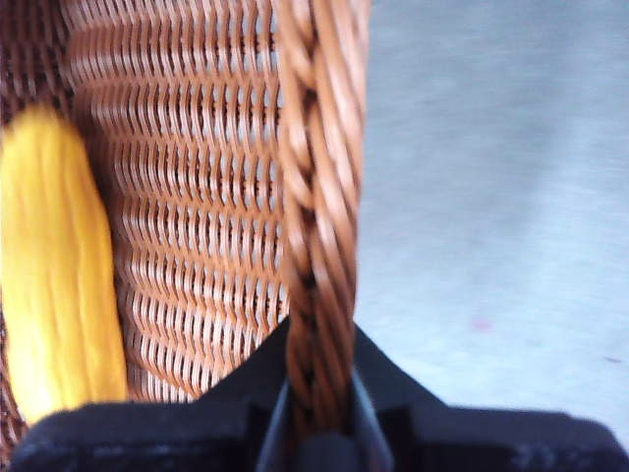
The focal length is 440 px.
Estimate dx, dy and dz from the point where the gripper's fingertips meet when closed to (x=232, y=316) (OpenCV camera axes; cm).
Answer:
(-3.8, 0.8, 5.2)

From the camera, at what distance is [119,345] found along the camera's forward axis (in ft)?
0.705

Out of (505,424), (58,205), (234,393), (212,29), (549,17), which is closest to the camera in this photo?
(505,424)

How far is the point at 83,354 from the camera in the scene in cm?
20.1

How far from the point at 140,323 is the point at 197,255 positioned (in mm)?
50

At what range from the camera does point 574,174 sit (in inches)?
12.41

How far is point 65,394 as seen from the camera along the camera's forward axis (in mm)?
197

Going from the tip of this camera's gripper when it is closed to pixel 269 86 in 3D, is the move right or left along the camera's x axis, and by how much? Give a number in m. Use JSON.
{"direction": "left", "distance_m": 0.019}

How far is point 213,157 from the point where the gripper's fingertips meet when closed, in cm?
8.8

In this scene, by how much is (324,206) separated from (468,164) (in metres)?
0.271

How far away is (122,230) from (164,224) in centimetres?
2.8

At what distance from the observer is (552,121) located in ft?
1.037

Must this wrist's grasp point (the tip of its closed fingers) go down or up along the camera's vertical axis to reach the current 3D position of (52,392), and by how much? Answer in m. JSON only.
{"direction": "down", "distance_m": 0.044}

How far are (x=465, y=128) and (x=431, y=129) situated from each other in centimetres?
2.4

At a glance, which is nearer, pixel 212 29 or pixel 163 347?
pixel 212 29

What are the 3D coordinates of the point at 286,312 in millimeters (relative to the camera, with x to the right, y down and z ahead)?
(-14, 30, 170)

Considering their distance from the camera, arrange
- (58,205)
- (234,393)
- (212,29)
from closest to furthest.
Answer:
(234,393) < (212,29) < (58,205)

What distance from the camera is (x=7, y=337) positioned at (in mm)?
201

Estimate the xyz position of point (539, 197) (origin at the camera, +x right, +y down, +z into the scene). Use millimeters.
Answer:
(156, -27, 320)

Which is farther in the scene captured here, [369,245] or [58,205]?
[369,245]

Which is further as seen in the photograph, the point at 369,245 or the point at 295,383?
the point at 369,245

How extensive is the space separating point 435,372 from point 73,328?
252mm

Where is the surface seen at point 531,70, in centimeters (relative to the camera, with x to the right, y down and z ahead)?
(14.8, -11.7, 31.7)

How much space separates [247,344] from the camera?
0.181m

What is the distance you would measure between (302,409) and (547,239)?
0.933 feet

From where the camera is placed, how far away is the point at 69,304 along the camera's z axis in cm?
20.0

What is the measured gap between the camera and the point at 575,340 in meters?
0.321
